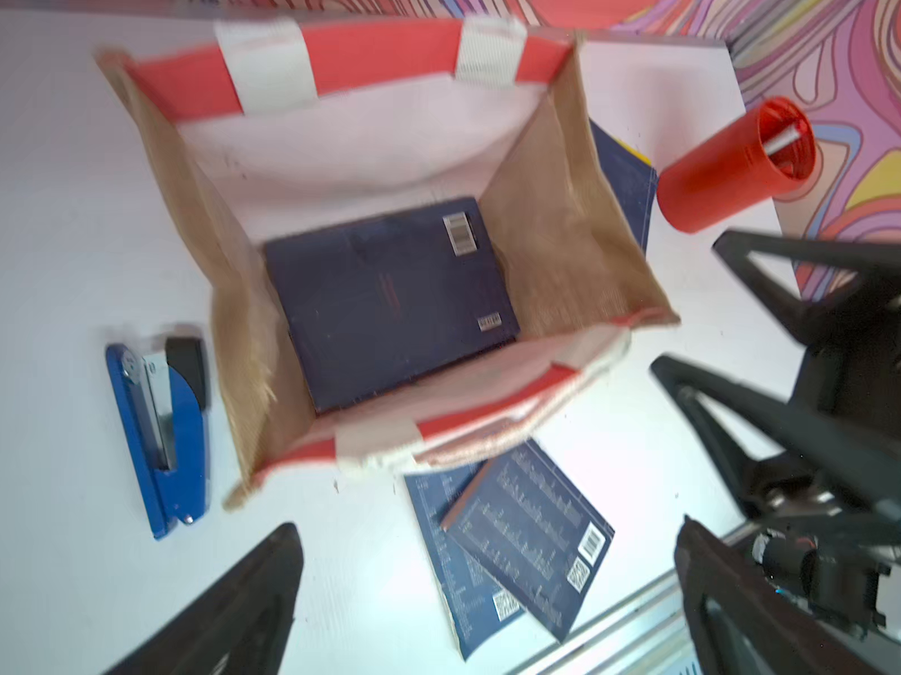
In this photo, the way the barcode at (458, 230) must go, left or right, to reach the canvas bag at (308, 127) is left.
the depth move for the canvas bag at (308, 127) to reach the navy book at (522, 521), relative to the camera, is farther
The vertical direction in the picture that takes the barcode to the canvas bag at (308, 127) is up.
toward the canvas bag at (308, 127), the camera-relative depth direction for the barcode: closer
